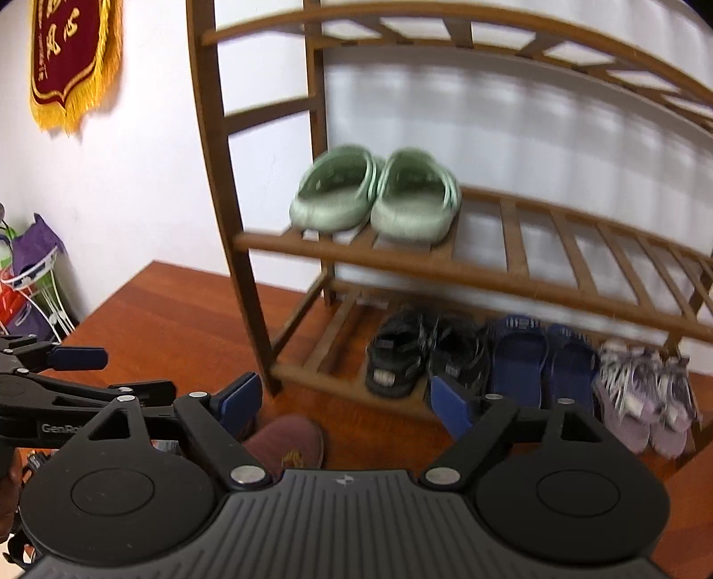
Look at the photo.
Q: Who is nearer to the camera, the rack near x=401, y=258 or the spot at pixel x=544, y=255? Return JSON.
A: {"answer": "rack near x=401, y=258"}
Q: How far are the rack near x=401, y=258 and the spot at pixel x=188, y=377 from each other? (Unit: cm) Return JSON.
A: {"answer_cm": 40.6}
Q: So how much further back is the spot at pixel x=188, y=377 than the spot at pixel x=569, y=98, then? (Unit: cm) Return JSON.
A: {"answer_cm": 20.1}
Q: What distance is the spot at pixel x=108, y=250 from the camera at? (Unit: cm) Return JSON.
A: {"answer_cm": 87.9}
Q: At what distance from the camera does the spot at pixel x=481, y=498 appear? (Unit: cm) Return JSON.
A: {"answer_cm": 4.7}
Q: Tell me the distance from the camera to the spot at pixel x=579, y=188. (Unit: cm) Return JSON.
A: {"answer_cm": 34.9}
